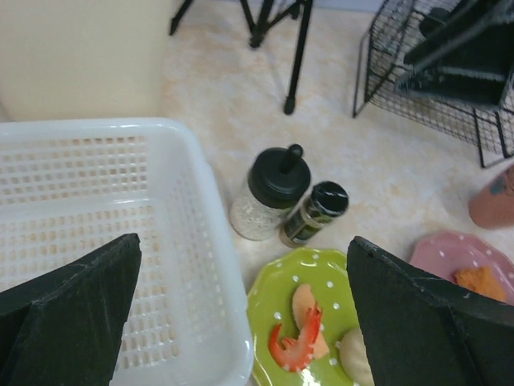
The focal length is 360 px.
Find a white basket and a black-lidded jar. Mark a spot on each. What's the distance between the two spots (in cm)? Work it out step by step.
White basket: pixel (11, 195), depth: about 36.1 cm
Black-lidded jar: pixel (276, 182), depth: about 35.1 cm
Difference across the image: about 27.0 cm
Depth difference = 36.1 - 35.1 = 1.0 cm
Total distance = sqrt(difference across the image^2 + depth difference^2) = sqrt(27.0^2 + 1.0^2) = 27.0 cm
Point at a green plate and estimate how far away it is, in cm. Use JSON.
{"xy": [313, 267], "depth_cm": 43.0}
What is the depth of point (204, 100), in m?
0.531
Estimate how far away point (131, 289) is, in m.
0.140
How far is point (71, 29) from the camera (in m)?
0.301
